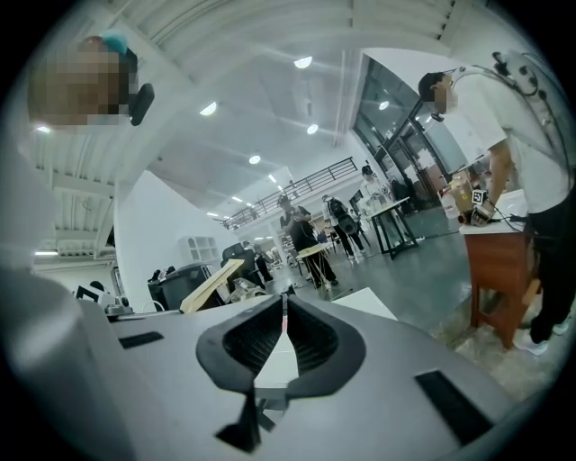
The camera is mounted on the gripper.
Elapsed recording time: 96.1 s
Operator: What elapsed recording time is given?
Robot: The elapsed recording time is 96.1 s.
Operator: How far does the spot at x=211, y=286 lie from the point of view of this shot? I need it in cm.
Robot: around 24 centimetres
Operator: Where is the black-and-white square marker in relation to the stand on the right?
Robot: Above the stand, by the person's hand
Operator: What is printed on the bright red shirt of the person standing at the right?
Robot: The shirt is white, not red.
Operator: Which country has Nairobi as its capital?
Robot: Kenya
Operator: Give me the depth of the point at x=247, y=230. I need it in cm.
Robot: around 713 centimetres
Operator: Say how far the spot at x=211, y=286 is from the point at x=249, y=284. I need it in cm.
Robot: around 158 centimetres
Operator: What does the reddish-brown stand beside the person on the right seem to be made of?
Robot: It seems to be made of wood.
